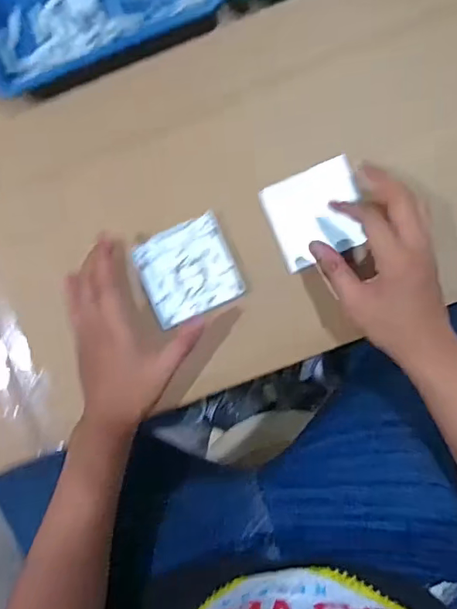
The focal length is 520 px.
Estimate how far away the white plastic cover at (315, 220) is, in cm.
50.6
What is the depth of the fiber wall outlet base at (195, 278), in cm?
51.6
